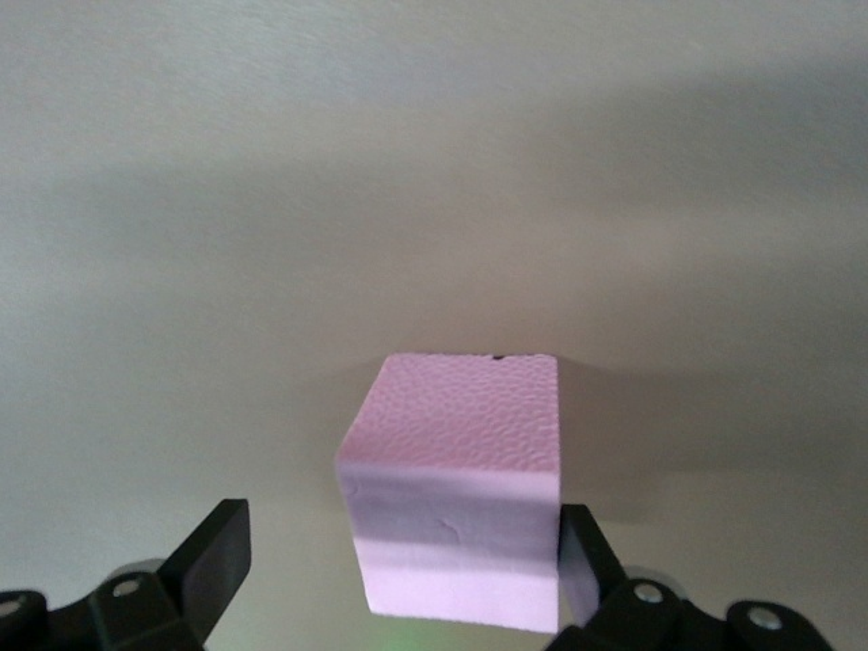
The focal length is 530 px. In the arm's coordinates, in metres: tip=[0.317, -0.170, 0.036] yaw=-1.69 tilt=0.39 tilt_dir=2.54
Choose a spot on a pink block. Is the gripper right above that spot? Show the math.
Pink block: pixel (455, 480)
Going straight down, the gripper lands at: (405, 530)
Gap right in the picture ≈ 0.018 m
Gap up in the picture ≈ 0.034 m
Picture right, in the arm's axes = (cos(yaw), sin(yaw)) = (cos(-1.69), sin(-1.69)) = (-0.119, -0.993)
Picture up, in the arm's axes = (-sin(yaw), cos(yaw)) = (0.993, -0.119)
Move = gap right × picture right + gap up × picture up = 0.018 × (-0.119, -0.993) + 0.034 × (0.993, -0.119) = (0.032, -0.022) m
New position = tip + move = (0.317, -0.170) + (0.032, -0.022) = (0.349, -0.192) m
Length of the move = √(0.032² + (-0.022)²) = 0.039 m
Lined up (within 0.02 m)? 0.039 ≥ 0.02, so no
